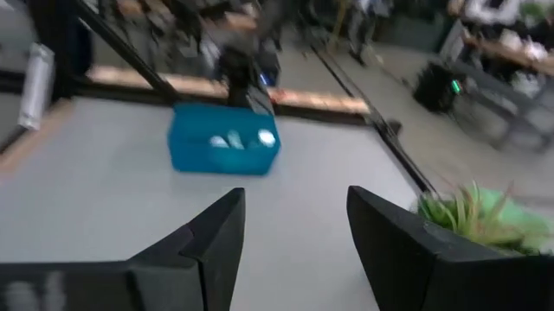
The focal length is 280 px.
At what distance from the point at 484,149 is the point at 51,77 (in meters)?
3.14

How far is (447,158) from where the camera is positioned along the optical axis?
7.682ft

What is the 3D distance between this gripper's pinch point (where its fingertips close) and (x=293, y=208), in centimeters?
34.8

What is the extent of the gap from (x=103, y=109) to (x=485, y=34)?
3805 millimetres

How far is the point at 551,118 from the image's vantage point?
8.842 ft

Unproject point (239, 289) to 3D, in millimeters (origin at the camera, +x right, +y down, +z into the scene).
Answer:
(-42, 159, 328)

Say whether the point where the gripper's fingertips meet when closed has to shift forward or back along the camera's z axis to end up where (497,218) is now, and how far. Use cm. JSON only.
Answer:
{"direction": "forward", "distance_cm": 14.6}

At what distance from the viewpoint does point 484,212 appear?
263 mm

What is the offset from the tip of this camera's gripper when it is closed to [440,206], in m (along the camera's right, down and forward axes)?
(0.165, 0.038, 0.189)

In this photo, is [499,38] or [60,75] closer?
[60,75]

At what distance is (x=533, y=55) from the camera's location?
2448 millimetres

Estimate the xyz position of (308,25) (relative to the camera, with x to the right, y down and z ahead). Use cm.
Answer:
(46.0, -176.8, 387.8)

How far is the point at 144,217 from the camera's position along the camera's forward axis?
15.07 inches

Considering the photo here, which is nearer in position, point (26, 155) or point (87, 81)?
point (26, 155)

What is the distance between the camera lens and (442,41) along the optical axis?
422.9 cm

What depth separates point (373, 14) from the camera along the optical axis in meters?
3.56

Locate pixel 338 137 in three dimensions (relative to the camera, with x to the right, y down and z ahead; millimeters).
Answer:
(148, -37, 657)

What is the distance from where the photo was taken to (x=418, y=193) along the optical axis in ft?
1.78

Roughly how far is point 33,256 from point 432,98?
3471mm

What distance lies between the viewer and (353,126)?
2.361ft

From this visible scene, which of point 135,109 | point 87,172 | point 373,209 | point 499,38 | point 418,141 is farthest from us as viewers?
point 499,38

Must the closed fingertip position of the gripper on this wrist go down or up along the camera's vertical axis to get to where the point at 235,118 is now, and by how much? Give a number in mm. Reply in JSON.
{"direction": "up", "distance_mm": 85}

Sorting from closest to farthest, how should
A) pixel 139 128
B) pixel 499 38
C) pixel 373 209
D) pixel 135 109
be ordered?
pixel 373 209
pixel 139 128
pixel 135 109
pixel 499 38

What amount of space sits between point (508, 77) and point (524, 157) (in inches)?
32.76

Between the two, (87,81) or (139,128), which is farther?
(87,81)

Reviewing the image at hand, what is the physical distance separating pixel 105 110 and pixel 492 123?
3598mm

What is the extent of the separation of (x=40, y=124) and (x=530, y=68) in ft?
11.68
